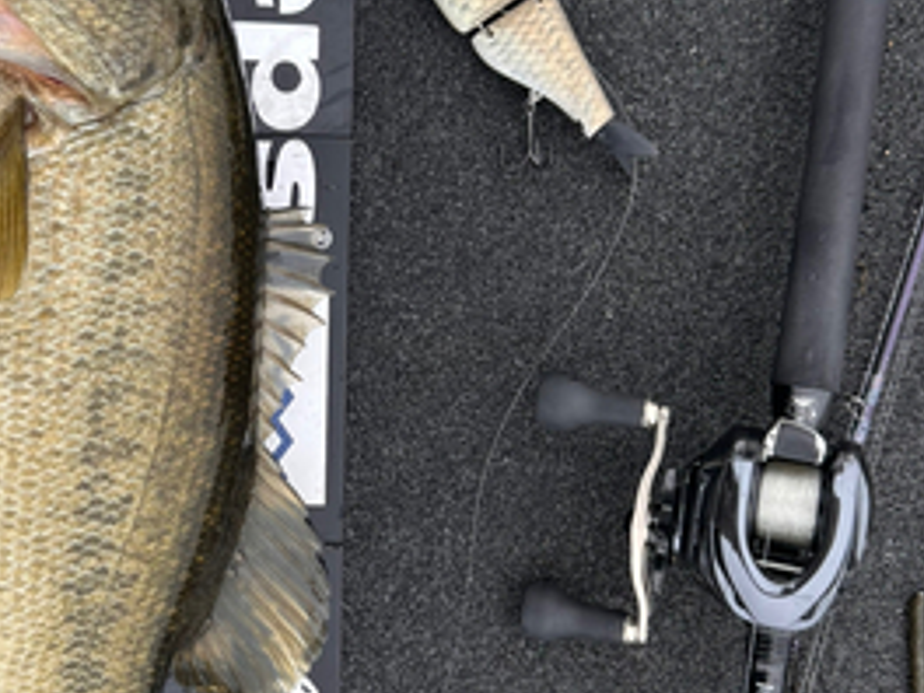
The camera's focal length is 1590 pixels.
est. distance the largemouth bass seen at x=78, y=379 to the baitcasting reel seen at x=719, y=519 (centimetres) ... 29.0
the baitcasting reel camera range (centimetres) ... 69.9
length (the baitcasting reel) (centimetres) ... 15.3
